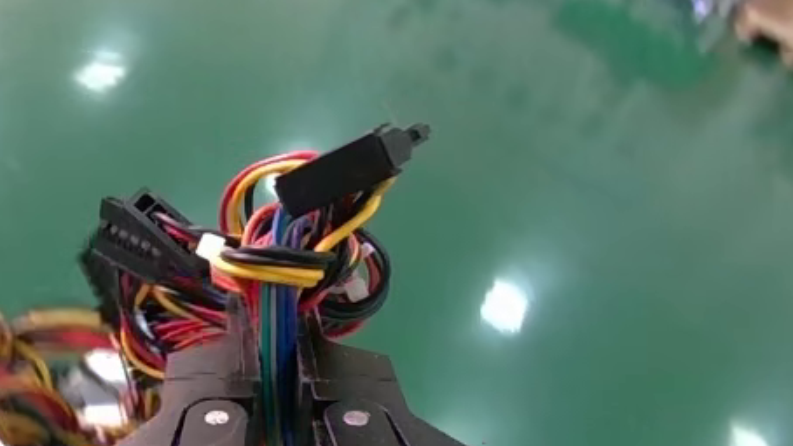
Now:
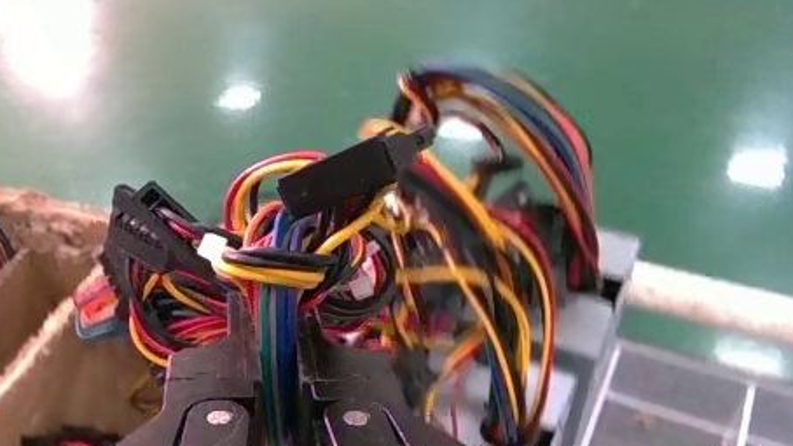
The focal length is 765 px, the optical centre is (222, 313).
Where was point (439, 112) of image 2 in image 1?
hidden
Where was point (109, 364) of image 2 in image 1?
out of view
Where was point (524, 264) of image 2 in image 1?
hidden
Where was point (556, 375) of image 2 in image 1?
out of view
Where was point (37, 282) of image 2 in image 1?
out of view
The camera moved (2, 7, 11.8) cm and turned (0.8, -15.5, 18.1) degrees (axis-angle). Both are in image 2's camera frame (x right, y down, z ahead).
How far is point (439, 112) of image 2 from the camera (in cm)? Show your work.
In image 1: hidden, so can't triangulate
Depth by eye ≈ 37.9 cm
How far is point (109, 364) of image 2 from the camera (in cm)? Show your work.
In image 1: out of view, so can't triangulate
Depth by eye ≈ 38.7 cm
